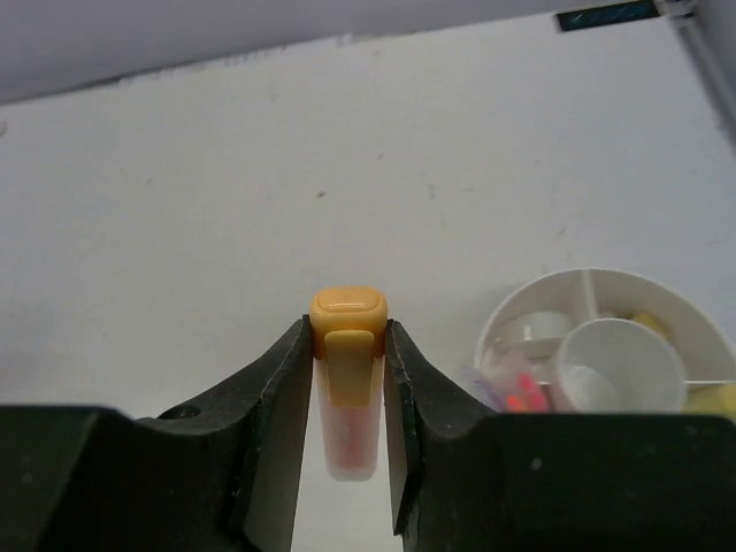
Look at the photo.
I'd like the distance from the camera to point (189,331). The camera is separated from point (189,331) by 0.423 m.
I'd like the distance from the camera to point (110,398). The camera is separated from point (110,398) by 0.408 m.
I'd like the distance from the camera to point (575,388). The camera is separated from point (575,388) by 0.238 m.
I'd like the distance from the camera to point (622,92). The camera is separated from point (622,92) by 0.454 m.
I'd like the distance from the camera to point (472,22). The camera is separated from point (472,22) by 0.561 m.
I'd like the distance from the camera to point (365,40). The camera is separated from point (365,40) by 0.559 m.
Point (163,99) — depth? The scene depth at point (163,99) is 0.563 m.
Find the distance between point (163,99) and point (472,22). As the crow flies, point (163,99) to point (472,22) is 0.400 m.
